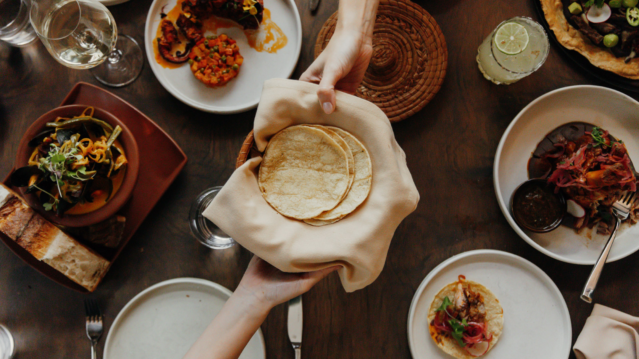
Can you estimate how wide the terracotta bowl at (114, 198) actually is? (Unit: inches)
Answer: Roughly 6.4 inches.
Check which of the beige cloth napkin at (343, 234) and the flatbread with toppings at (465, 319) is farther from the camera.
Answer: The flatbread with toppings.
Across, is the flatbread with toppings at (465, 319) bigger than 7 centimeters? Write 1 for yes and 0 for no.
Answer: 1
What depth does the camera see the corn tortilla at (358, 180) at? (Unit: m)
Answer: Roughly 0.560 meters.
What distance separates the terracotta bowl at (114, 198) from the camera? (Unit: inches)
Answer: Roughly 21.9 inches.
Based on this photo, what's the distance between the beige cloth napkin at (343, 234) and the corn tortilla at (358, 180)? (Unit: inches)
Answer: Roughly 3.0 inches.
